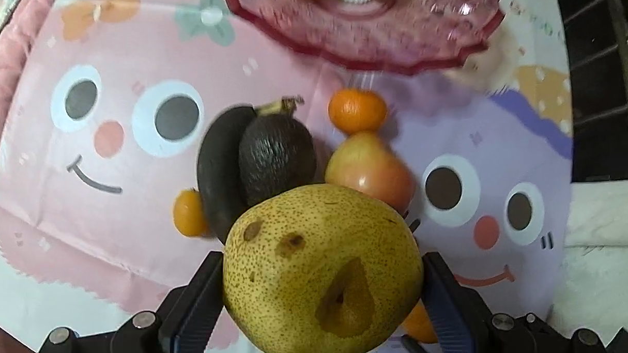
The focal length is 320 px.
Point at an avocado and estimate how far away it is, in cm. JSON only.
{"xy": [276, 153], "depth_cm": 20.9}
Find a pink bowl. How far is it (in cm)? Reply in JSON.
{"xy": [443, 13], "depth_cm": 26.5}
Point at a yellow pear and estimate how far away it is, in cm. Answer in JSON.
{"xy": [322, 264], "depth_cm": 9.1}
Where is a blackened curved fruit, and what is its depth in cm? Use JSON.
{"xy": [216, 169], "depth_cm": 22.1}
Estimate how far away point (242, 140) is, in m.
0.220
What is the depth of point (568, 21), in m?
0.443
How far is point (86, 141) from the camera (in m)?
0.239
